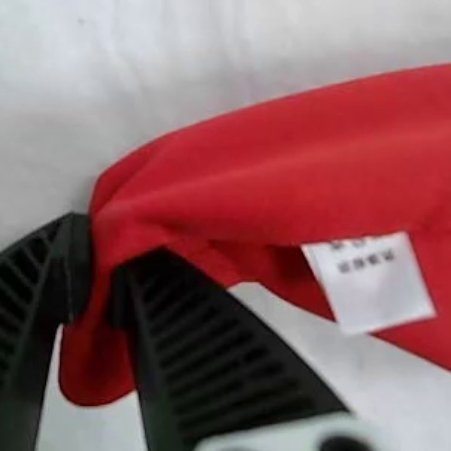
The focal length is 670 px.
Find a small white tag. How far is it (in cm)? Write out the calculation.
Location: (368, 277)
Edge pixels: (325, 292), (419, 268)
Apparent span = √((419 − 325)² + (292 − 268)²) = 97 px
True span ≈ 1.9 cm
Depth = focal length × true span / apparent span = 670 × 1.9 / 97 = 13.1 cm
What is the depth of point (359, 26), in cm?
13.1
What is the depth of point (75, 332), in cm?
13.3
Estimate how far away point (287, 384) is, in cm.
8.8
